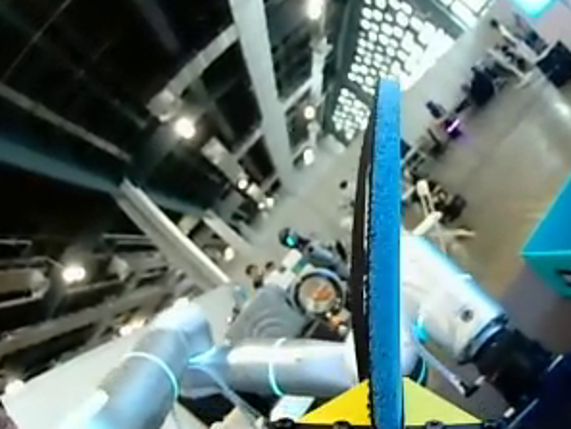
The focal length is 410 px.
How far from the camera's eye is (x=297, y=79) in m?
7.758

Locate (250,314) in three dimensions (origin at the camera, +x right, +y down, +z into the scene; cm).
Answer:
(-30.2, 80.3, 324.4)

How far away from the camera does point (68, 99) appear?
4867 millimetres

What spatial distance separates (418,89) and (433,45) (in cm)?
95.2

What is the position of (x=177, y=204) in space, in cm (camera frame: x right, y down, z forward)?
(-208.6, -19.3, 761.3)

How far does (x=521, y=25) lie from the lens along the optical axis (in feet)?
17.694

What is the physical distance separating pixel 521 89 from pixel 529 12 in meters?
5.874

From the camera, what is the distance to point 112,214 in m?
7.112

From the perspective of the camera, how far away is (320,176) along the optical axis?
7253 millimetres

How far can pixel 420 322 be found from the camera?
0.486 m

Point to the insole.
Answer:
(377, 243)

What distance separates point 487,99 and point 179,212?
6.136m

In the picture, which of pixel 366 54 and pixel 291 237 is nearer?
pixel 291 237

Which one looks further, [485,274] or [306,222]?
[306,222]

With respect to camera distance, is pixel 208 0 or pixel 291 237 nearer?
pixel 291 237

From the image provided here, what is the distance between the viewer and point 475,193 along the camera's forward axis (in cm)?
480.5

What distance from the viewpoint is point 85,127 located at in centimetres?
552.2

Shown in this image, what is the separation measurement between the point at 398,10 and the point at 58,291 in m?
8.047
